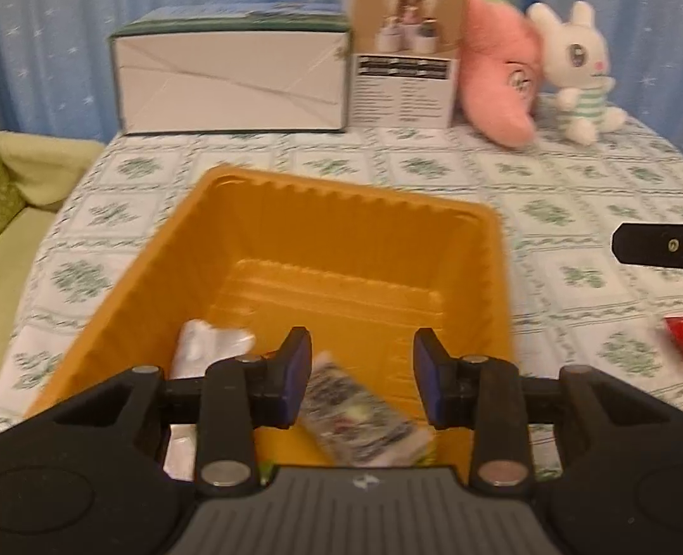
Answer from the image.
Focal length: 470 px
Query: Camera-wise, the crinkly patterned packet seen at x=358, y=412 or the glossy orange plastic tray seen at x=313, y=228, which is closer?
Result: the crinkly patterned packet
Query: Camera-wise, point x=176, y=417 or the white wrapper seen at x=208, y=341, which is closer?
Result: point x=176, y=417
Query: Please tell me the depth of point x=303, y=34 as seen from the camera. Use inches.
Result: about 18.2 in
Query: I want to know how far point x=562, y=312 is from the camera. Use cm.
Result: about 33.4 cm
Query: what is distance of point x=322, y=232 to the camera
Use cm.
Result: about 34.4 cm
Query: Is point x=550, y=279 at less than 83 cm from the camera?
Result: yes
